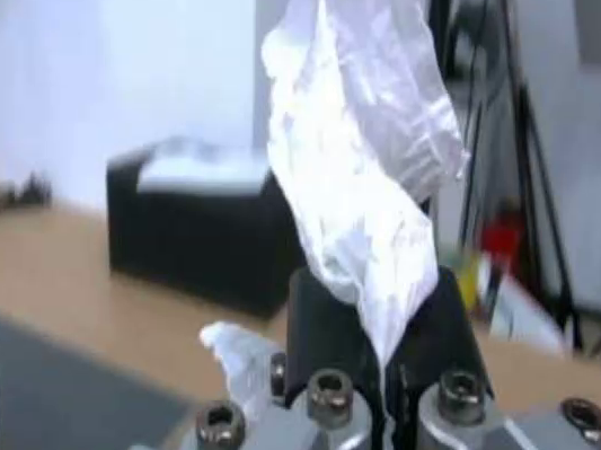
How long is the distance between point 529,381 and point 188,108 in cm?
45.6

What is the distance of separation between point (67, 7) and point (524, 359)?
64.0cm

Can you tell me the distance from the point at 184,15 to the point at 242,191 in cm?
27.2

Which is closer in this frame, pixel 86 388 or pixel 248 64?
pixel 86 388

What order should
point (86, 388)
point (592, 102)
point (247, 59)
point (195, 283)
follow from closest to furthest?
point (86, 388)
point (195, 283)
point (247, 59)
point (592, 102)

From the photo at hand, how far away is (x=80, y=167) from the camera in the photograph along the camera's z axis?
0.780m

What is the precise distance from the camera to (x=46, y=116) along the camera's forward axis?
790 millimetres

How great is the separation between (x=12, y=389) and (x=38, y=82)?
1.640 feet

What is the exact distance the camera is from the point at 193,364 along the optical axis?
410 millimetres

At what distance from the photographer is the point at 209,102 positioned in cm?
67.2

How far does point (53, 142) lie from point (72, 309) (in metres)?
0.404

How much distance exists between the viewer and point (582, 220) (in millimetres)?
2667

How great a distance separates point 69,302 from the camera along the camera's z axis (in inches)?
18.20

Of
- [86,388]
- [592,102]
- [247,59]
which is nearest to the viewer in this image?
[86,388]

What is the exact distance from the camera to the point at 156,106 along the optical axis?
0.707 meters

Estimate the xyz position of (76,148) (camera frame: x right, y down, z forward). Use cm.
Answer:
(-31.1, -7.9, 77.7)

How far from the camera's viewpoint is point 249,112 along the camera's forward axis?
0.654 metres

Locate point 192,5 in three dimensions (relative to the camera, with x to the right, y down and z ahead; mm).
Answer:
(-126, -192, 658)

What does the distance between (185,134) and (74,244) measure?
0.197 metres

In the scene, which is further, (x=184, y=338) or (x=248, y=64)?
(x=248, y=64)

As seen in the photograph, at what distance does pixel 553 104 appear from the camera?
2615mm

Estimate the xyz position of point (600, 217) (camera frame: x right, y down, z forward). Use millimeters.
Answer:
(1459, -27, 2627)
